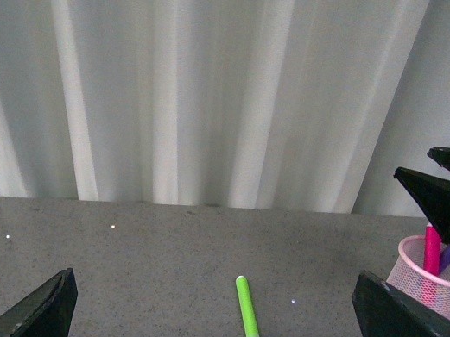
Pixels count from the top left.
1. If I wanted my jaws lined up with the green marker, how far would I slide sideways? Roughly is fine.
0.08 m to the right
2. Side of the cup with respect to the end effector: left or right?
right
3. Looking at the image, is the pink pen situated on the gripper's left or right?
right
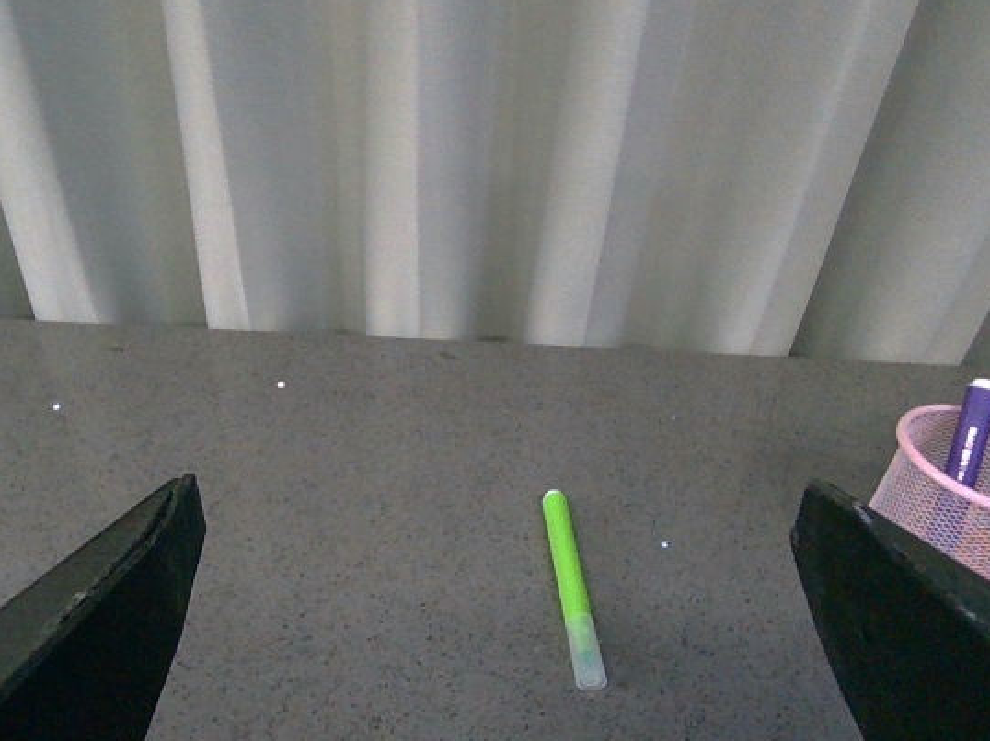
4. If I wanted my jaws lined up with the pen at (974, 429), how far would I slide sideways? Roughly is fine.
0.30 m to the right
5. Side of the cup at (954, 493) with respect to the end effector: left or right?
right
